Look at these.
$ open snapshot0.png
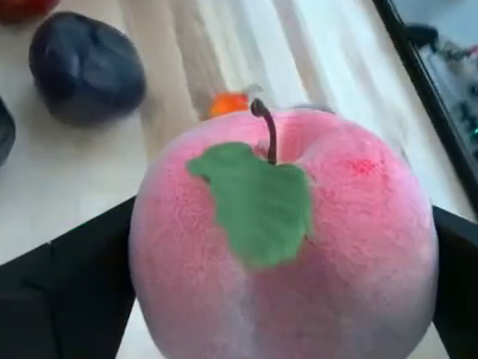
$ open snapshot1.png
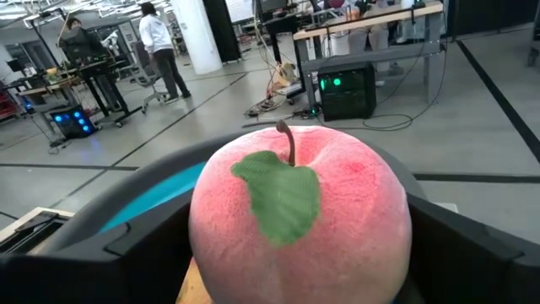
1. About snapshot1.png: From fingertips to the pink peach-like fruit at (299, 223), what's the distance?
1.6 in
